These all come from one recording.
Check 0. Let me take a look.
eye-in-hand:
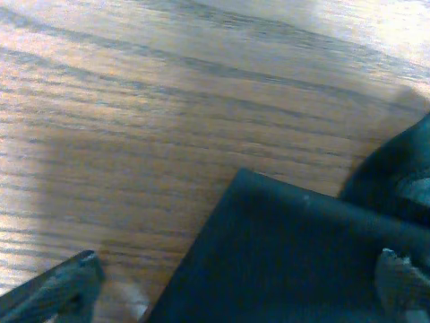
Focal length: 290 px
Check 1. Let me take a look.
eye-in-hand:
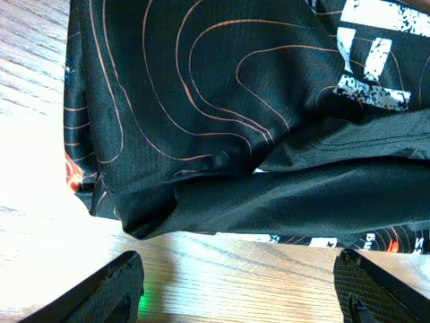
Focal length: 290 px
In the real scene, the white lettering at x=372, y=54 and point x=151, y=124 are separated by 126 millimetres, point to point.
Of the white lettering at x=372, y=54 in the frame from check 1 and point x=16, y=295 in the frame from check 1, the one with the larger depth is point x=16, y=295 in the frame from check 1.
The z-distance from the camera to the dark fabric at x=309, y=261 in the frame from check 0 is 104 millimetres.
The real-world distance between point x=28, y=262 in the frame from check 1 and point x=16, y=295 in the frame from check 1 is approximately 41 millimetres.
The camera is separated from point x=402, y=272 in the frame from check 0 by 75 millimetres.
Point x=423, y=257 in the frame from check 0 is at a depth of 103 millimetres.
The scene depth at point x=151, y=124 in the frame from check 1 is 145 millimetres.
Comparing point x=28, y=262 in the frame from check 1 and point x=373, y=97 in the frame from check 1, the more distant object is point x=28, y=262 in the frame from check 1.
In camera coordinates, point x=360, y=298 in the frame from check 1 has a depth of 73 millimetres.
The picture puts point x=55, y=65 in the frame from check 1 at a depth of 148 millimetres.
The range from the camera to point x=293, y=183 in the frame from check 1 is 173 millimetres.
